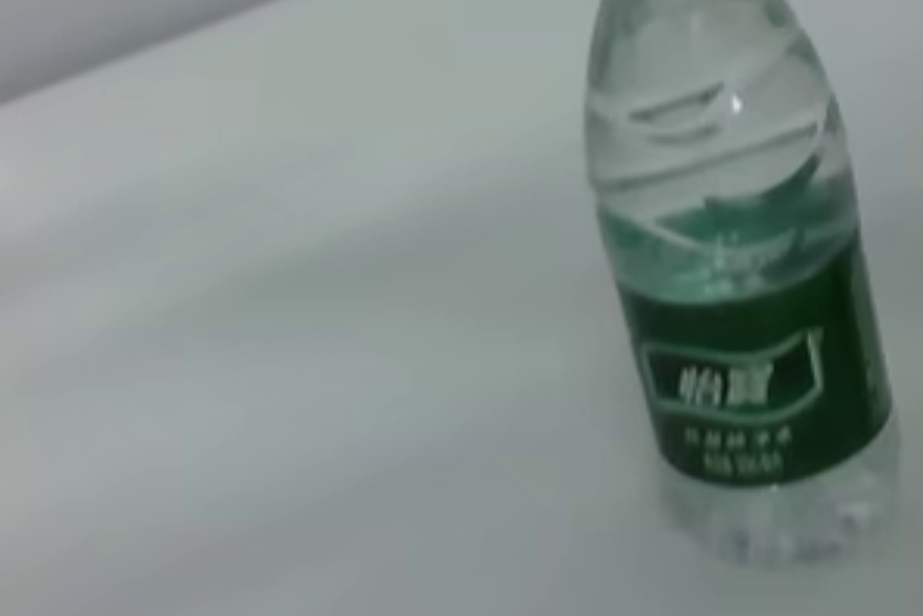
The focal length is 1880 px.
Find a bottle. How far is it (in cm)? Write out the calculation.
Position in the image: (713, 116)
Endpoints: (603, 240), (853, 190)
Span in the image = √((853 - 603)² + (240 - 190)²) = 255 px
Actual span ≈ 5.8 cm
Depth = focal length × actual span / span in the image = 1880 × 5.8 / 255 = 42.8 cm
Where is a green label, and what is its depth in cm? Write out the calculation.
Position in the image: (766, 390)
Endpoints: (646, 401), (879, 345)
Span in the image = √((879 - 646)² + (401 - 345)²) = 240 px
Actual span ≈ 5.7 cm
Depth = focal length × actual span / span in the image = 1880 × 5.7 / 240 = 44.6 cm
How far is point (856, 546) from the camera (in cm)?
45.9
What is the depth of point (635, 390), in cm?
54.7
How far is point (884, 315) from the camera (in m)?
0.553
